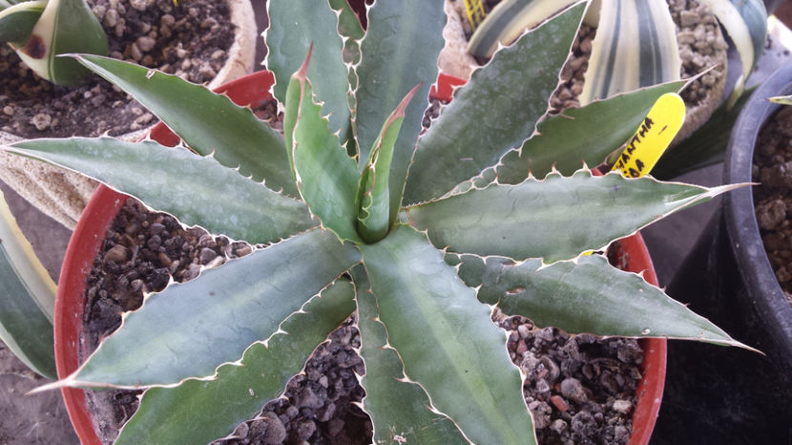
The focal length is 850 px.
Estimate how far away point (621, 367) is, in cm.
45.2
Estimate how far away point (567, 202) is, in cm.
36.1
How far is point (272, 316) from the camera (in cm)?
35.2
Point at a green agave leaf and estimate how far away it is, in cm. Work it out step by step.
Position in the image: (551, 213)
Edge pixels: (416, 227), (731, 187)
Apparent size = √((731 - 416)² + (227 - 187)²) = 318 px
Real size ≈ 13.5 cm
Distance from the camera = focal length × real size / apparent size = 850 × 13.5 / 318 = 36.1 cm
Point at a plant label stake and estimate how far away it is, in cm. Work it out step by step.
Position in the image: (652, 138)
Edge pixels: (583, 255), (678, 95)
Apparent size = √((678 - 583)² + (255 - 95)²) = 186 px
Real size ≈ 9.5 cm
Distance from the camera = focal length × real size / apparent size = 850 × 9.5 / 186 = 43.4 cm
